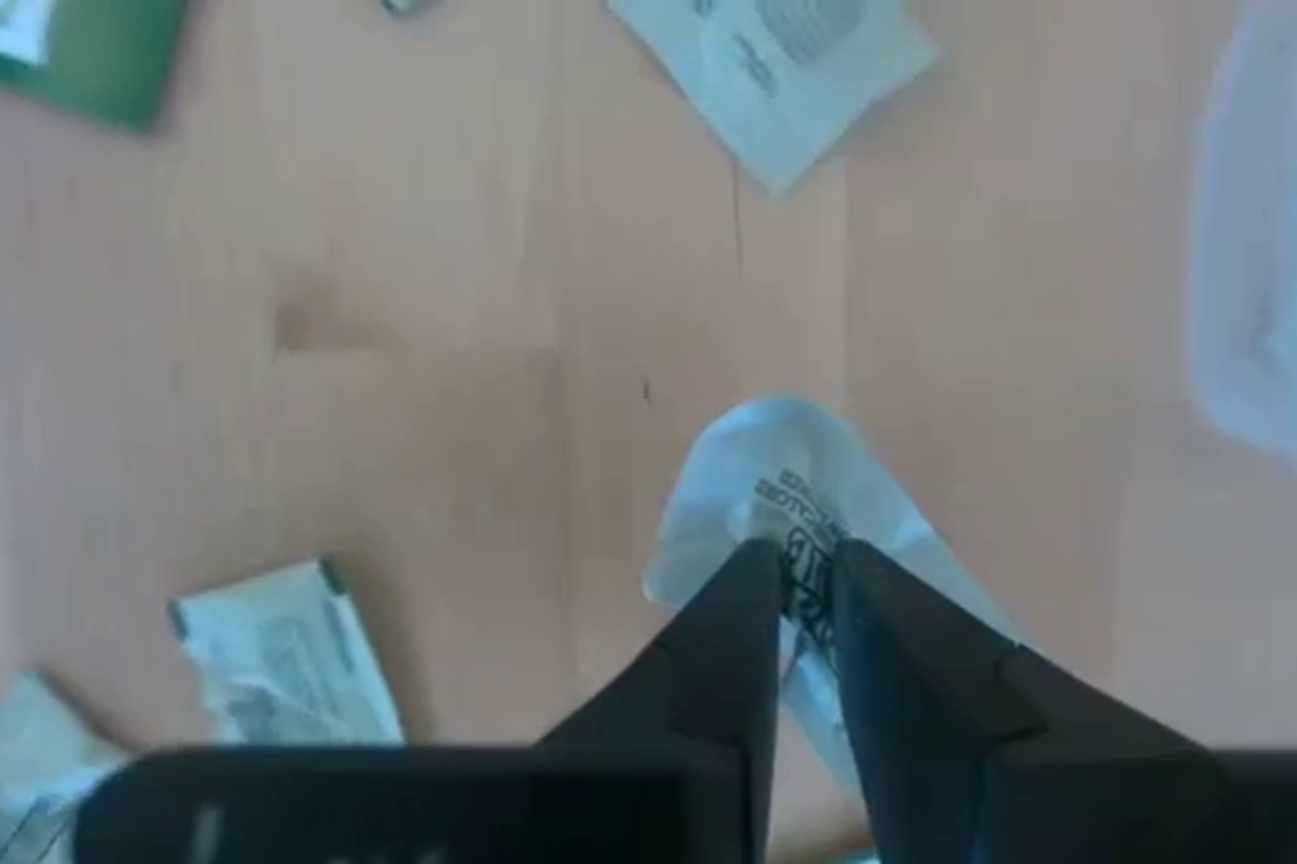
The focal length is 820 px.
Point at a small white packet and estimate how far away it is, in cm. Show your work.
Location: (270, 631)
Edges: (201, 697), (368, 648)
Span in pixels = √((368 - 201)² + (697 - 648)²) = 174 px
Actual span ≈ 3.1 cm
Distance = focal length · actual span / span in pixels = 820 · 3.1 / 174 = 14.6 cm
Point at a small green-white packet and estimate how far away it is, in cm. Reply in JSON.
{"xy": [75, 51], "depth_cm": 12.3}
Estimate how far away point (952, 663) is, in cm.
6.9
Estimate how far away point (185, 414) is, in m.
0.131
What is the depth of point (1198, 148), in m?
0.131
